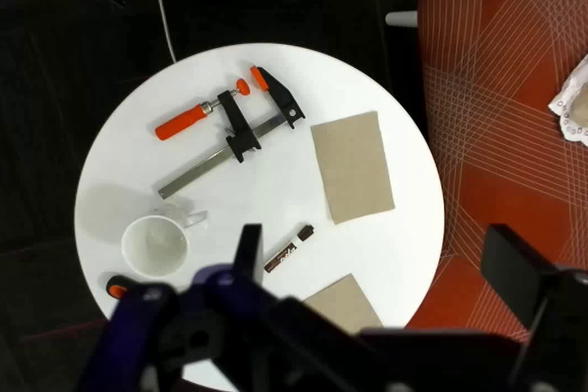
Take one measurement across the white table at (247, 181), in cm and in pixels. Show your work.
Actual span ~ 57.5 cm
Edge pixels: (81, 175), (440, 189)
Apparent span = sqrt((440 - 81)**2 + (189 - 175)**2) = 359 px
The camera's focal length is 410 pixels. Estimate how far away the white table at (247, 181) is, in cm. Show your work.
Depth = focal length * actual span / apparent span = 410 * 57.5 / 359 = 65.7 cm
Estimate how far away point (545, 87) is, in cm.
94.8
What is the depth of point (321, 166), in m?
0.66
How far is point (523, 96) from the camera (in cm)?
96.3
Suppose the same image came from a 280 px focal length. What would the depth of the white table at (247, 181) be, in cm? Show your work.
Depth = focal length * actual span / apparent span = 280 * 57.5 / 359 = 44.8 cm
